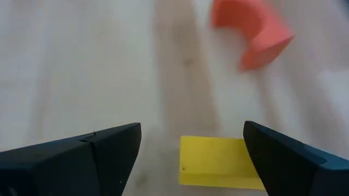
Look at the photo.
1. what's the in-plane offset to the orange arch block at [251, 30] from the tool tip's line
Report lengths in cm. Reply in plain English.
Needs 4.4 cm to the right and 5.9 cm up to point at the orange arch block at [251, 30].
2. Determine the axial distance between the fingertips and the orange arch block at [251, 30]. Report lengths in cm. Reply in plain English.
4.0 cm from the fingertips.
